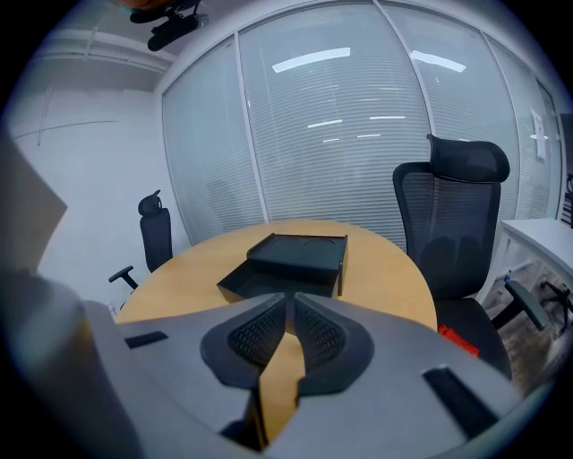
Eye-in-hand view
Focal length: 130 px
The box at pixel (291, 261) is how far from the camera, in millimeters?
295mm

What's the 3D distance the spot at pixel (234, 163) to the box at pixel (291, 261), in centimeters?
85.5cm

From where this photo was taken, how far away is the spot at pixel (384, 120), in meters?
0.516m

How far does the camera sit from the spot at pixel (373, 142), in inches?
22.8in

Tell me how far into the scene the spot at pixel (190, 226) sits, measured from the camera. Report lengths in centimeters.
123.5cm

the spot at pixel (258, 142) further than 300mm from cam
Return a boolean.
True

